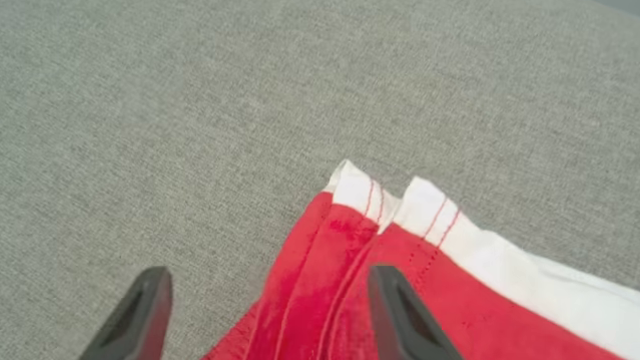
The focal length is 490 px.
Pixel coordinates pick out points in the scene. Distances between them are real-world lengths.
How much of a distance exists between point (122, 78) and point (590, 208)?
215 mm

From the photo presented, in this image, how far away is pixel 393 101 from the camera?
0.24 metres

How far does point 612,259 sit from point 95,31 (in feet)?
0.84

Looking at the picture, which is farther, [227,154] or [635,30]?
[635,30]

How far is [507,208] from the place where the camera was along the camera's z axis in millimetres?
212

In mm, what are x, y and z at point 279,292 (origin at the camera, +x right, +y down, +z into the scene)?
(-13, 36, 154)

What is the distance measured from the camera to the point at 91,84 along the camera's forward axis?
0.774 ft

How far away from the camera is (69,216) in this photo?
0.665 feet

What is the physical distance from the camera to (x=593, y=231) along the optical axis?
0.21 meters

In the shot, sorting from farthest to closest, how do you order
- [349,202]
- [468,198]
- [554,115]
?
[554,115] > [468,198] > [349,202]

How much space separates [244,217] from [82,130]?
90 mm

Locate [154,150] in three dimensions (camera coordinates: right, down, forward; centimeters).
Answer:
(-7.4, -1.3, 21.8)

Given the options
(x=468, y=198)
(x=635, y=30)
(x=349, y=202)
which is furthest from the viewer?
(x=635, y=30)

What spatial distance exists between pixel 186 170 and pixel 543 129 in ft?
0.51

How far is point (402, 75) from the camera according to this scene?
0.24 m

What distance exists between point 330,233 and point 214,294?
0.06 m

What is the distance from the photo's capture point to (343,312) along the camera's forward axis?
0.494 feet

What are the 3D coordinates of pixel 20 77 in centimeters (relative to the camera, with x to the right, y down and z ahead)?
(-15.1, -5.3, 23.8)

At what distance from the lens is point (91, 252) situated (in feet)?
0.64

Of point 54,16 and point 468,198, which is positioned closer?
point 468,198

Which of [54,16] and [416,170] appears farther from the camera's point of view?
[54,16]

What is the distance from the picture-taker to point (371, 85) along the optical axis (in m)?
0.24
